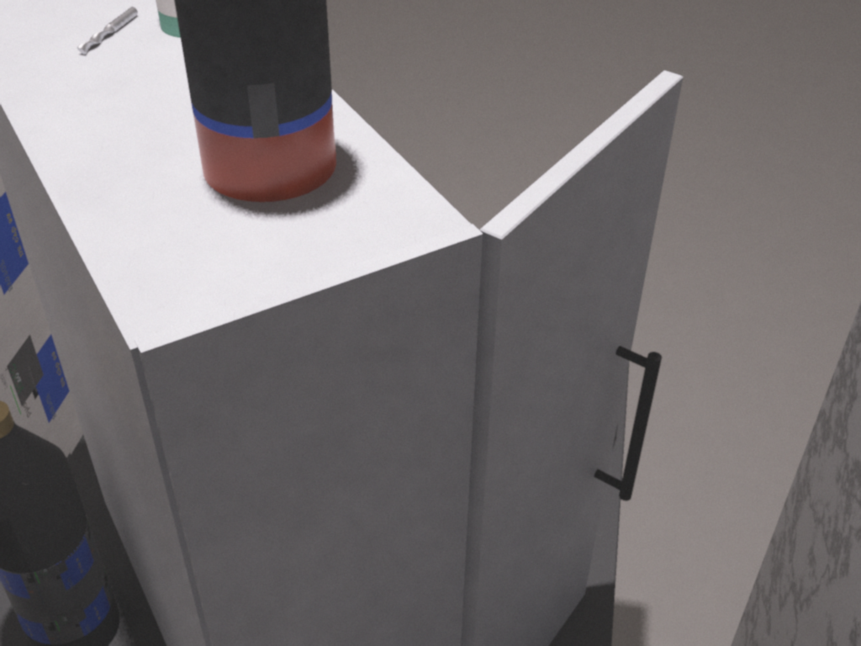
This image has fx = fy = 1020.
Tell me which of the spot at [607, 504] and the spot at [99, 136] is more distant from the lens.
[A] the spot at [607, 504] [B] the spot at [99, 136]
A
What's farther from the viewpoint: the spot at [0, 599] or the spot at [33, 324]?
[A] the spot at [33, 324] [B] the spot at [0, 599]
A
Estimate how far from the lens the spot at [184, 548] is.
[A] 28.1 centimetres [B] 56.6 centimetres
B
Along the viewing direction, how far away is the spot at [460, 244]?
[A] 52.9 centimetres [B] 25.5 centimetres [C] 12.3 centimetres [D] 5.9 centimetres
A
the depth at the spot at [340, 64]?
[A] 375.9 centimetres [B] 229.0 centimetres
A
